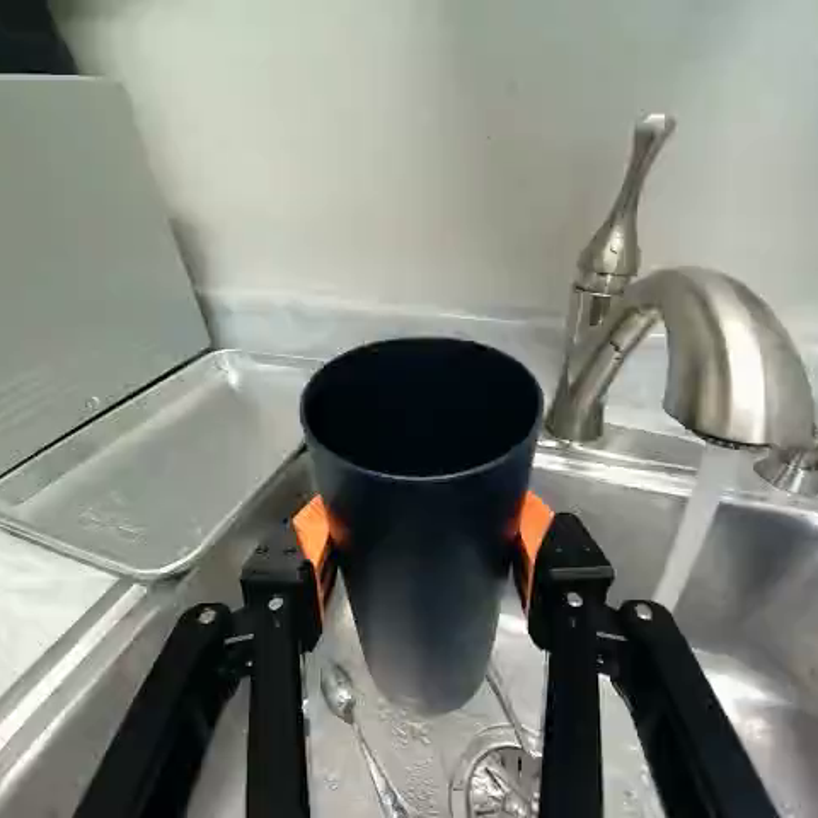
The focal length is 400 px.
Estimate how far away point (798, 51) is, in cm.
29.3
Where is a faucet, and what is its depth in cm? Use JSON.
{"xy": [737, 375], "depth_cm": 15.6}
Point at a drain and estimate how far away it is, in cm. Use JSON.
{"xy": [495, 783], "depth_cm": 36.8}
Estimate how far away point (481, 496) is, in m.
0.107
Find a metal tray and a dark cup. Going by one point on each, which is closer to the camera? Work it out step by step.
Metal tray: pixel (130, 495), depth ≈ 36.5 cm
Dark cup: pixel (418, 425), depth ≈ 17.9 cm
Depths: 17.9 < 36.5
Answer: dark cup
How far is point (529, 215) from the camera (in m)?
0.414
